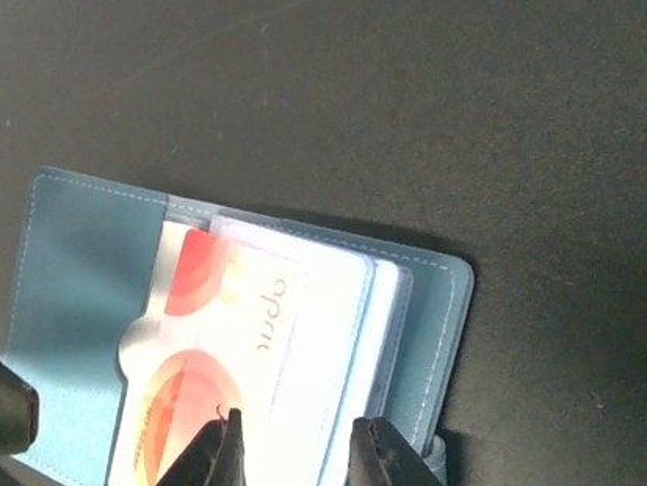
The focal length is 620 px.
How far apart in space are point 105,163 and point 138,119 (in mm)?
22

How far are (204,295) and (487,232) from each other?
0.079m

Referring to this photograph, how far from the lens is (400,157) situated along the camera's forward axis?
162 millimetres

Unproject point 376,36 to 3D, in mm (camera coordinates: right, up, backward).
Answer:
(15, 57, -170)

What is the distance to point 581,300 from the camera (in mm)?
135

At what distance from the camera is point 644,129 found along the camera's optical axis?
0.434 feet

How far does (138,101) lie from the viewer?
8.71 inches

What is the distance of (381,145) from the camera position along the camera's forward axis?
0.165 m

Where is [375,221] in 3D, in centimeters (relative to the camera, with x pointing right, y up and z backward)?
(1.3, 0.6, -16.3)

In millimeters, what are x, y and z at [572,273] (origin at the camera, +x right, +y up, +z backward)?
(54, -7, -136)

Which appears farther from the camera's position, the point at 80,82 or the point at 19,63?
the point at 19,63

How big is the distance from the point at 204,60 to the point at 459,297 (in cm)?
12.0

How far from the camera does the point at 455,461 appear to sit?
0.145 meters

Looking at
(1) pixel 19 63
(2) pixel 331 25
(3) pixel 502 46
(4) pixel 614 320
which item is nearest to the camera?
(4) pixel 614 320

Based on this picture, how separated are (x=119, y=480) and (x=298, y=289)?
91mm

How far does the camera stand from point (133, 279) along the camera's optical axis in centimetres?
19.3

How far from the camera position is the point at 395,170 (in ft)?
0.532

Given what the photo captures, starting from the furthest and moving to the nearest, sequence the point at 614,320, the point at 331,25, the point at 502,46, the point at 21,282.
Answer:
the point at 21,282 → the point at 331,25 → the point at 502,46 → the point at 614,320

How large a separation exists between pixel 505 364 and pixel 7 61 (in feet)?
0.851

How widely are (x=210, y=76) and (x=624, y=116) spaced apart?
0.414 feet

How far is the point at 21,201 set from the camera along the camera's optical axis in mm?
256

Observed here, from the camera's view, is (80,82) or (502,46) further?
(80,82)

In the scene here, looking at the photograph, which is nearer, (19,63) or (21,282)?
(21,282)
